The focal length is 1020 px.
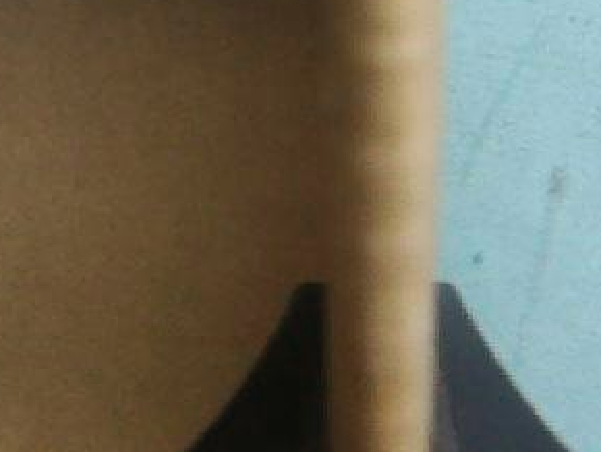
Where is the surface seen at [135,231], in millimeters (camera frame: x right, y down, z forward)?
(-26, 1, 165)

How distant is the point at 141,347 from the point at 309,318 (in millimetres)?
68

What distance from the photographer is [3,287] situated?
0.169m

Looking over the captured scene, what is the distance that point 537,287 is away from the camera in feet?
1.144

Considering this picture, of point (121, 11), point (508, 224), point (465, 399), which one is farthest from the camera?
point (508, 224)

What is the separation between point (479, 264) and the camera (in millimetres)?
350

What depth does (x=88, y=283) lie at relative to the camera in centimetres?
16.8

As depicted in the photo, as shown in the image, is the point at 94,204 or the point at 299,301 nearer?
the point at 299,301

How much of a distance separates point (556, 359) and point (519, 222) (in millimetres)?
47

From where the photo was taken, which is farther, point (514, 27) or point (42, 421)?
point (514, 27)

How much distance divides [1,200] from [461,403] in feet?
0.313

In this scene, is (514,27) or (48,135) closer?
(48,135)

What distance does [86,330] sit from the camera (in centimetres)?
17.1

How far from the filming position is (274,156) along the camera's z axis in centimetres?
15.9

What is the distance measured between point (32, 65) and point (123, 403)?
0.187 feet

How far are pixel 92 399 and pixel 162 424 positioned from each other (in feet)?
0.040

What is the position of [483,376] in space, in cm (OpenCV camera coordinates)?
(1.7, 1.4, 9.9)

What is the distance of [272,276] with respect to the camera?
166 millimetres

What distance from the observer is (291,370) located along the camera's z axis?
9.9 cm

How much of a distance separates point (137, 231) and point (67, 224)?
0.011 m

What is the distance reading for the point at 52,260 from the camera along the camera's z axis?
0.167m

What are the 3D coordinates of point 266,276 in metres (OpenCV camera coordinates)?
(-0.005, 0.008, 0.166)

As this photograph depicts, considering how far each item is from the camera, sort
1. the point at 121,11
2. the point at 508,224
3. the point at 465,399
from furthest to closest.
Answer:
the point at 508,224, the point at 121,11, the point at 465,399
